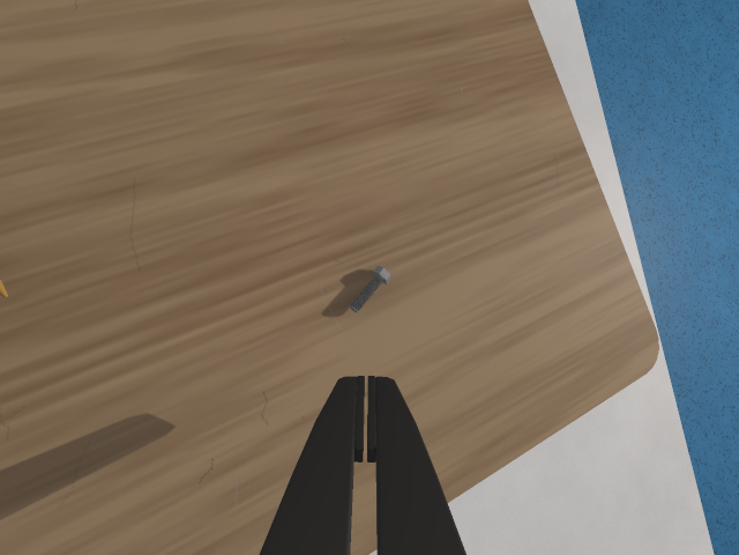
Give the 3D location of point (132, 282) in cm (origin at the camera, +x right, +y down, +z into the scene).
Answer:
(-7.5, 0.2, 14.5)

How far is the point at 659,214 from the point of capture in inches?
48.32

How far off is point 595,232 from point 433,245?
0.083 meters

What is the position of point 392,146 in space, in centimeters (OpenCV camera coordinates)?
(0.9, -5.2, 18.0)

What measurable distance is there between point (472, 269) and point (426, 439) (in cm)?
6.9

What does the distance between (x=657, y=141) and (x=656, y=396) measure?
1.304 metres

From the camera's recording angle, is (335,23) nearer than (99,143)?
No

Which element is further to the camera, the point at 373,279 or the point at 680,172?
the point at 680,172

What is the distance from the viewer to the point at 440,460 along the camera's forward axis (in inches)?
6.77

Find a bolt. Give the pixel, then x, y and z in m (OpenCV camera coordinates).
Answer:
(371, 288), at (0.001, 0.004, 0.165)

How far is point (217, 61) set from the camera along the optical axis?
0.161m

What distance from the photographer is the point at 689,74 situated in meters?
1.329

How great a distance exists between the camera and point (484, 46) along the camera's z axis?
20.0 cm

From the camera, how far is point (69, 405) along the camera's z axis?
5.34 inches

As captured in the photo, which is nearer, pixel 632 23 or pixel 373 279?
pixel 373 279

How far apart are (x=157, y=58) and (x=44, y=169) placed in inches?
2.03

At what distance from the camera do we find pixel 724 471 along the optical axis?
120.1 centimetres

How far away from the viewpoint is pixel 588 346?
7.89 inches
